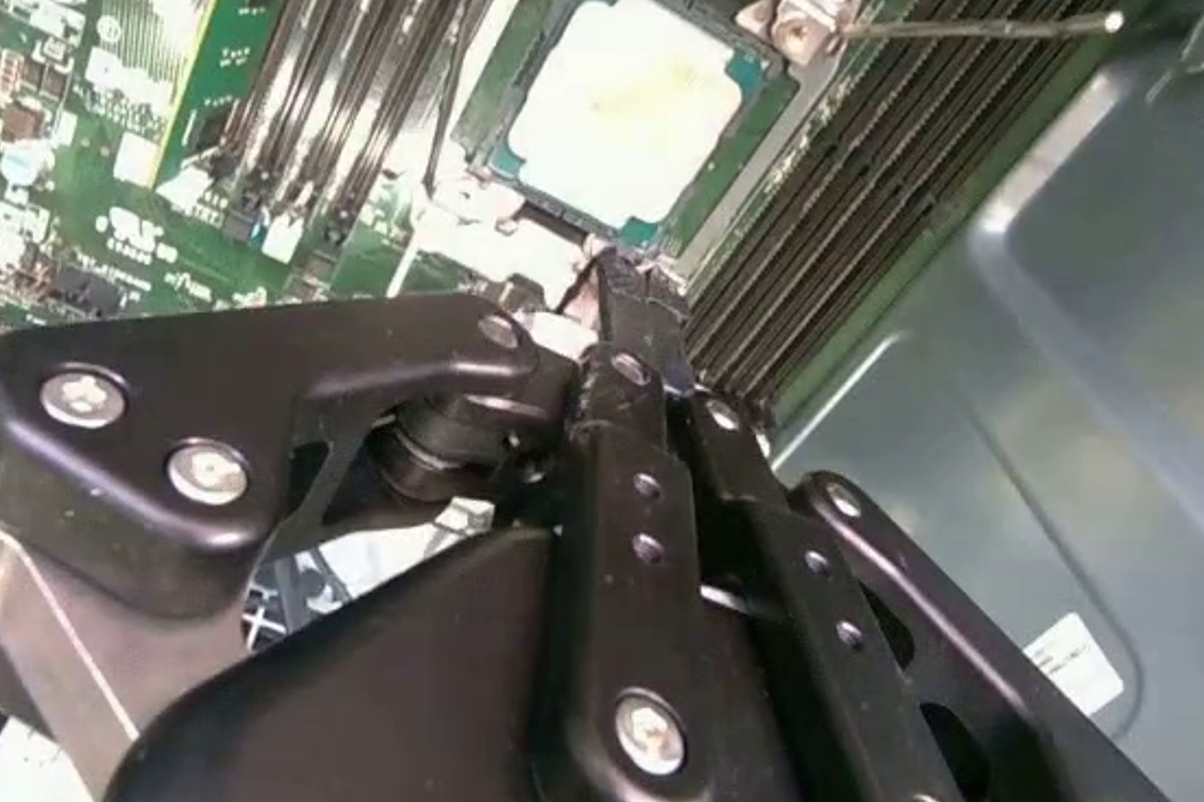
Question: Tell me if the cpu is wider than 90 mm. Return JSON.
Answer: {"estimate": false}

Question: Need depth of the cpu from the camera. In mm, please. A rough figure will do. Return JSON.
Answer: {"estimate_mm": 194}

